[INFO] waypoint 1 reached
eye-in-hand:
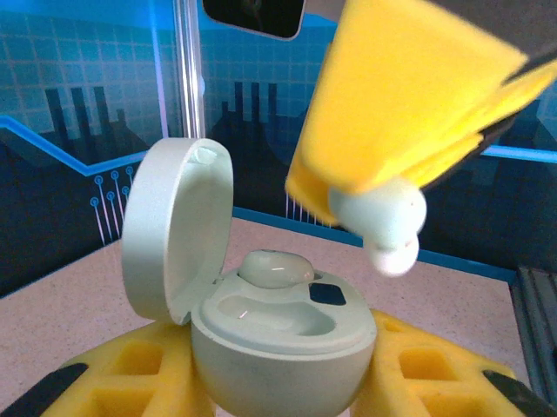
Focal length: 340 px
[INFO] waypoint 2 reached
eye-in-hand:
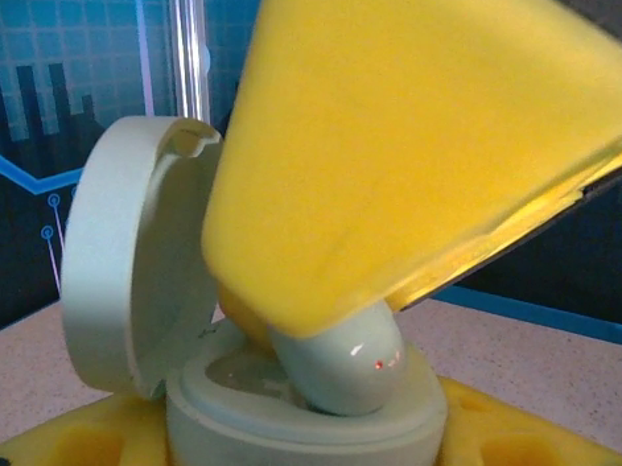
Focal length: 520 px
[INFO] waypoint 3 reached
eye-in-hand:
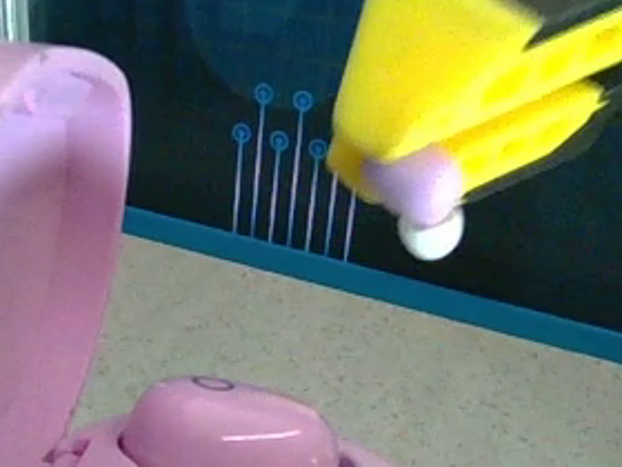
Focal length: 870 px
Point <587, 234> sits 68.7 centimeters from the camera.
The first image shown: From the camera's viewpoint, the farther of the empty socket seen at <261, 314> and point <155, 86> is point <155, 86>.
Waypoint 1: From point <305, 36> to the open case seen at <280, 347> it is 69.3 centimeters.
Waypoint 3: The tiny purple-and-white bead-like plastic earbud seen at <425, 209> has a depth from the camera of 17.7 centimeters.
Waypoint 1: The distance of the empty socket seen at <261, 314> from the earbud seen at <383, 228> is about 3.5 centimeters.
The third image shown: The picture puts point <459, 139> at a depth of 19.0 centimeters.
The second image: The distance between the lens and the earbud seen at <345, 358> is 5.6 centimeters.
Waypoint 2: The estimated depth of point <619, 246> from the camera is 61.6 centimeters.
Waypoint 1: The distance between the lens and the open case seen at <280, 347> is 6.4 centimeters.
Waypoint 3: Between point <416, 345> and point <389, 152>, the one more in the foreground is point <389, 152>.
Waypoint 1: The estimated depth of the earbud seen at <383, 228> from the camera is 6.4 centimeters.
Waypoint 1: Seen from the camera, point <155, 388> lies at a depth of 6.3 centimeters.
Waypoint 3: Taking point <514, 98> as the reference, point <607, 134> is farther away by 47.5 centimeters.
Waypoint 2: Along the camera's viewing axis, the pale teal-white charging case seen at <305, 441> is 5.6 centimeters out.
